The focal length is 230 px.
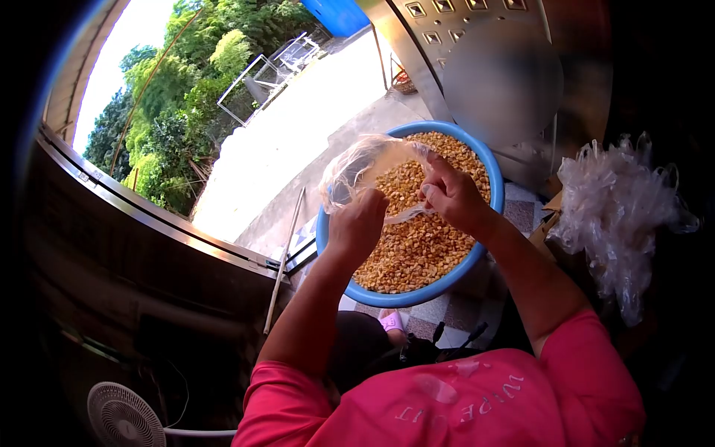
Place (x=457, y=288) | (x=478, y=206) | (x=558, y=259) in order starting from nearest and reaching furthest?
(x=478, y=206), (x=558, y=259), (x=457, y=288)

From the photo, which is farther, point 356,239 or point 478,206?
point 356,239

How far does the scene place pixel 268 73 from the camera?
19.727 ft

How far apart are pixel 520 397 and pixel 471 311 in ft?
2.150

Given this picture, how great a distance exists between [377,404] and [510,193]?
0.905 m

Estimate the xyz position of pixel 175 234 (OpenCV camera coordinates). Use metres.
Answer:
(-0.937, 0.023, 0.804)

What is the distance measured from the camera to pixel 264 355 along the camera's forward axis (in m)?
0.286

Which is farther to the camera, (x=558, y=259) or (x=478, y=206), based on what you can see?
(x=558, y=259)

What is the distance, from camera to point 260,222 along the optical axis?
7.666 feet

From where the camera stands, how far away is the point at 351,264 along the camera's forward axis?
0.321 meters

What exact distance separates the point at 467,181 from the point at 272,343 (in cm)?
36.0

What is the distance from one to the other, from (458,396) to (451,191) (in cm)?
25.5

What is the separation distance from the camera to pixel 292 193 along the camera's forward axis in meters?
2.233

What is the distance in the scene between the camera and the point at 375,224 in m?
0.325

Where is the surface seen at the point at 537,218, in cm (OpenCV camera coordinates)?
(67.0, -4.4, 73.7)

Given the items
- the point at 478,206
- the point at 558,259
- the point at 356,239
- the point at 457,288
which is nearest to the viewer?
the point at 478,206

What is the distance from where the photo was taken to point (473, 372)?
0.212m

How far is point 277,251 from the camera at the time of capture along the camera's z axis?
1756mm

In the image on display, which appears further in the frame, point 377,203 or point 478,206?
point 377,203

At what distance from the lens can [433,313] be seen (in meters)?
0.826

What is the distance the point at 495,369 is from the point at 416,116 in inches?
72.78

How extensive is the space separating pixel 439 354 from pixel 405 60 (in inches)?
36.84

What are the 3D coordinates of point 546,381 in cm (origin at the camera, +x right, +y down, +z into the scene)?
(17.5, 15.1, 13.5)
